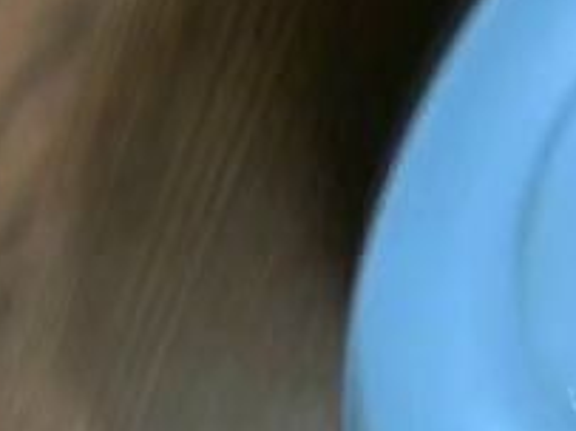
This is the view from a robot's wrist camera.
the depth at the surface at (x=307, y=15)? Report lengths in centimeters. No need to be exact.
15 centimeters
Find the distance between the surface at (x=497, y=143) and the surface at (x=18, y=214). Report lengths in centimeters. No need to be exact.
8 centimeters
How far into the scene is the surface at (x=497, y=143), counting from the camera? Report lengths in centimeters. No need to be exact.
16 centimeters
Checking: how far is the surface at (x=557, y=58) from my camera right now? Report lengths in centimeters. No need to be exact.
15 centimeters
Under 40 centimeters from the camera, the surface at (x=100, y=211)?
yes
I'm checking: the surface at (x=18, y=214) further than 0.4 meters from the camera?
no
